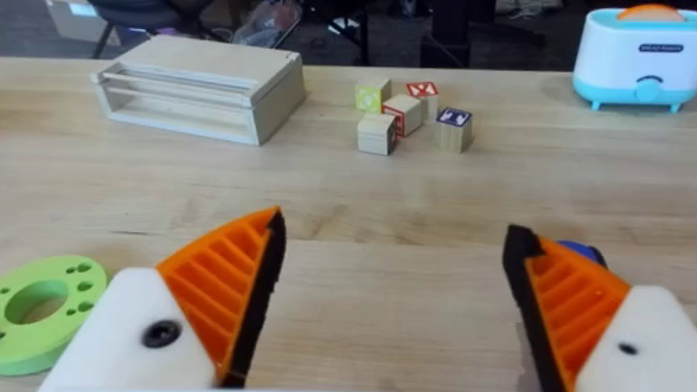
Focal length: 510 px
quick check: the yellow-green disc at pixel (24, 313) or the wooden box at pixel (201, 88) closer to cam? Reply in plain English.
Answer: Of the yellow-green disc at pixel (24, 313) and the wooden box at pixel (201, 88), the shallower in depth is the yellow-green disc.
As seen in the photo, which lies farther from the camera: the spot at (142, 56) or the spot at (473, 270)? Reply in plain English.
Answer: Seen from the camera, of the spot at (142, 56) and the spot at (473, 270) the further one is the spot at (142, 56).
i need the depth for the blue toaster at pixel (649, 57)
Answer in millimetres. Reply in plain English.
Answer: Seen from the camera, the blue toaster at pixel (649, 57) lies at a depth of 487 mm.
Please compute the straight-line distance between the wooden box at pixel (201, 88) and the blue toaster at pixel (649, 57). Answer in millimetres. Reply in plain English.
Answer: The wooden box at pixel (201, 88) and the blue toaster at pixel (649, 57) sit about 454 mm from each other.
